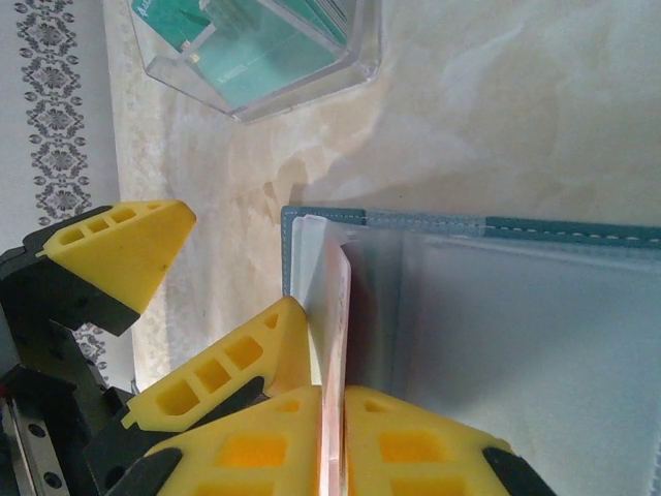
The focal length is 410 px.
> How far would I have to move to get from the spot at (448,22) to the spot at (490,176) in a straight line?
a) 2.2 cm
b) 4.0 cm
c) 7.4 cm
d) 1.2 cm
b)
> Given the spot at (341,194) and the spot at (448,22), return the one farther from the camera.
a) the spot at (448,22)
b) the spot at (341,194)
b)
> I'd like to know which is nearer the camera: the spot at (477,477) or the spot at (417,359).
a) the spot at (417,359)
b) the spot at (477,477)
b)
> am i right that the spot at (490,176) is further from camera than the spot at (316,92)
a) Yes
b) No
b)
> What's the z-distance of the spot at (434,153) from the camera?
a) 15.2 cm
b) 10.8 cm
c) 21.6 cm
d) 7.6 cm
b)
